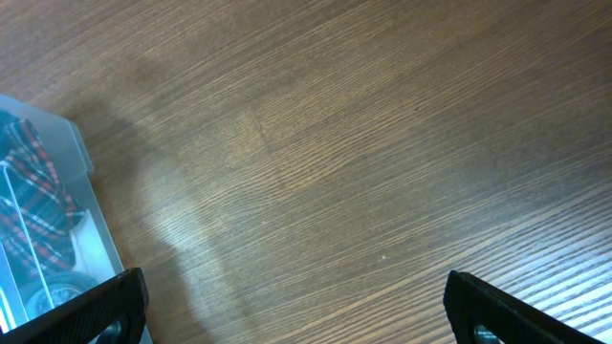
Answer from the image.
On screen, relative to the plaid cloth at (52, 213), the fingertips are lower.
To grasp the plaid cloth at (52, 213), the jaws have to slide left.
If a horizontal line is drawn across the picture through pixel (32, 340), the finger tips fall above it.
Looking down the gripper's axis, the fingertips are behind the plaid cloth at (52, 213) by 16 centimeters.
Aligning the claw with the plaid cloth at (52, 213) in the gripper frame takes 23 centimeters left and 8 centimeters down.
